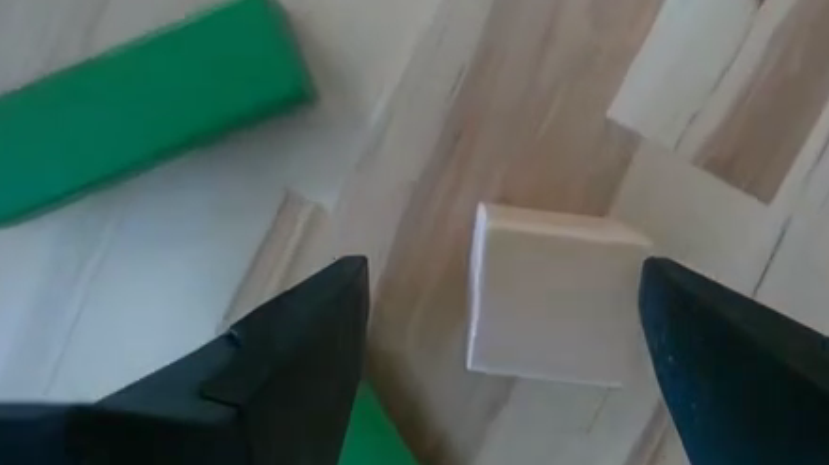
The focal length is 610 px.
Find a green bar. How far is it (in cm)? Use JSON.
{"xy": [206, 76], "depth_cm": 12.1}
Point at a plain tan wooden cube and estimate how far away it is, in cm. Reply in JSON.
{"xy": [554, 273], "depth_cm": 11.9}
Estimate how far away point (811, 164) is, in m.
0.138
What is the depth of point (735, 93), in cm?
13.6
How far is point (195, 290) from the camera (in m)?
0.137
